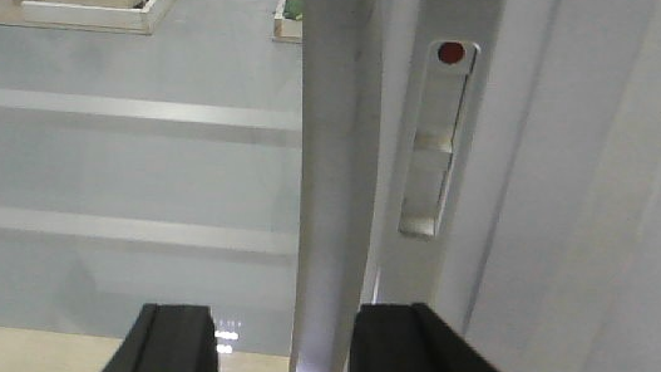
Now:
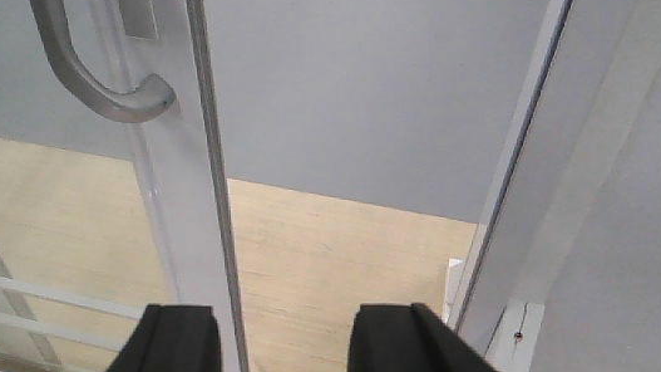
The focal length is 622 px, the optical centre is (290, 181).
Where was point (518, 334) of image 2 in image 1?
out of view
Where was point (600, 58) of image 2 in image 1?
[533, 299]
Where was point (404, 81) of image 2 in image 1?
hidden
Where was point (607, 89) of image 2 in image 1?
[545, 329]
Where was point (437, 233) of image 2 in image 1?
out of view
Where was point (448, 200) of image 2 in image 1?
hidden
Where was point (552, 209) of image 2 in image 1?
out of view
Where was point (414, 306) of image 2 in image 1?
on the gripper
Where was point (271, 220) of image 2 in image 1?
out of view
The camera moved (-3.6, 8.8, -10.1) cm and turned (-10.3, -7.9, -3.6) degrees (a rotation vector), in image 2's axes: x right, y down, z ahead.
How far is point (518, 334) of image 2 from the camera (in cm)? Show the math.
In image 1: out of view, so can't triangulate
Depth: about 61.5 cm
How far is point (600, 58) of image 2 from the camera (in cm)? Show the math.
In image 1: (533, 299)
Lens distortion: small
Without the rotation = (533, 299) rotated by (10.3, 7.9, 3.6) degrees = (627, 208)
Disparity in y = 208 - 58 = 150 px
Pixels from centre = 208 - 181 = 27 px
Depth = (focal length * move down - pixels from centre * move ahead) / disparity = (622 * 8.8 - 27 * (-10.1)) / 150 = (5473.6 - (-272.7)) / 150 = 5746.3 / 150 = 38.3 cm
